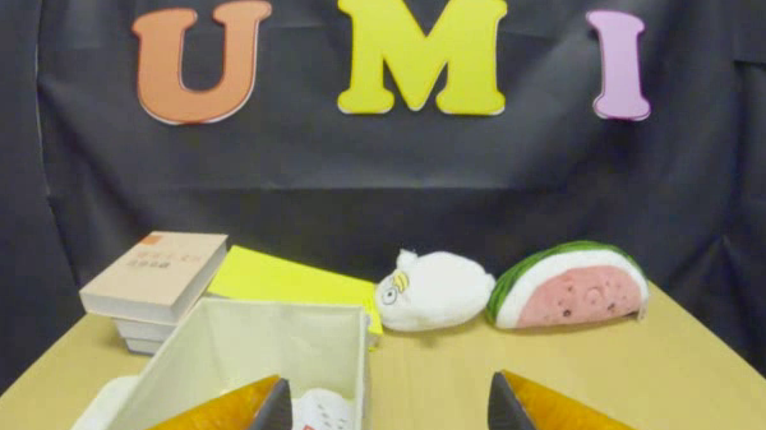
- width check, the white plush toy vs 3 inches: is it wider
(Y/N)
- Y
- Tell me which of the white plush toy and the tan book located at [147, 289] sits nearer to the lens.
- the tan book
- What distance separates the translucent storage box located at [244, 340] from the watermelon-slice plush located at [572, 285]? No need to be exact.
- approx. 19 inches
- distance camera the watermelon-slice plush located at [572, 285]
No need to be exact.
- approx. 24 inches
